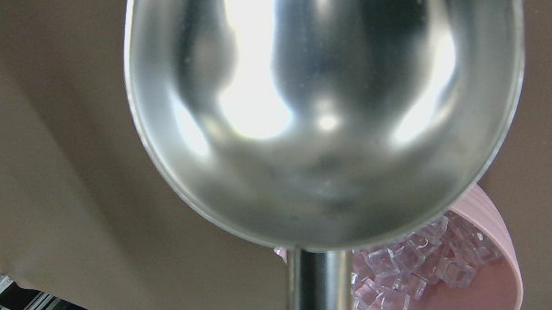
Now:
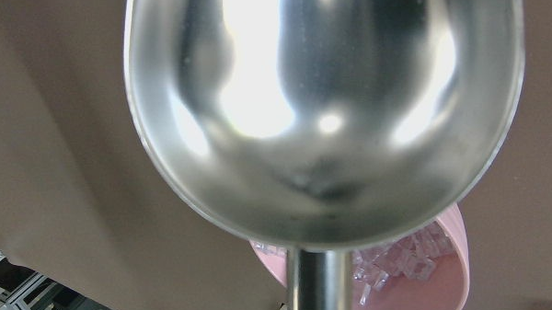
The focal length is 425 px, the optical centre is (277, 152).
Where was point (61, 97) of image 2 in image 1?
[67, 123]
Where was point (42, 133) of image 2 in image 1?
[48, 159]
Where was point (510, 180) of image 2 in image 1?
[548, 182]
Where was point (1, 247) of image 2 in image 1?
[8, 272]
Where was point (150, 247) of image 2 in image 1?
[168, 264]
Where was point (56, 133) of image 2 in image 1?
[63, 158]
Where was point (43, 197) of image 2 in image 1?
[52, 221]
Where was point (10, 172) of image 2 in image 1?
[15, 198]
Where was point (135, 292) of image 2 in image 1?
[153, 307]
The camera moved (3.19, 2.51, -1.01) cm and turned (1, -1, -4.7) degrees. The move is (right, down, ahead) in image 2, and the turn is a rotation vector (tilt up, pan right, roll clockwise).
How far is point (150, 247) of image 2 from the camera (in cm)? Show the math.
In image 1: (168, 264)
Lens distortion: small
With the camera's turn undone = (168, 264) rotated by (-1, 1, 4.7) degrees = (166, 262)
Shift in x = 166 - 150 = 16 px
Pixels from centre = 166 - 277 = -111 px
Depth = (focal length · move right - pixels from centre · move ahead) / shift = (425 · 3.19 - (-111) · (-1.01)) / 16 = (1355.75 - 112.11) / 16 = 1243.64 / 16 = 77.7 cm
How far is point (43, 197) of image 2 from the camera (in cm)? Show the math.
In image 1: (52, 221)
Lens distortion: small
With the camera's turn undone = (52, 221) rotated by (-1, 1, 4.7) degrees = (56, 210)
Shift in x = 56 - 43 = 13 px
Pixels from centre = 56 - 277 = -221 px
Depth = (focal length · move right - pixels from centre · move ahead) / shift = (425 · 3.19 - (-221) · (-1.01)) / 13 = (1355.75 - 223.21) / 13 = 1132.54 / 13 = 87.1 cm
